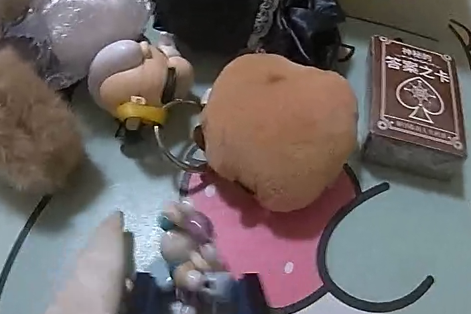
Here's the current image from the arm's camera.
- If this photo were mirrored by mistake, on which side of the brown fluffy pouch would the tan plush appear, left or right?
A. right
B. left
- B
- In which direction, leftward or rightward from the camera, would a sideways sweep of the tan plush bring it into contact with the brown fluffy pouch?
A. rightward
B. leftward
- B
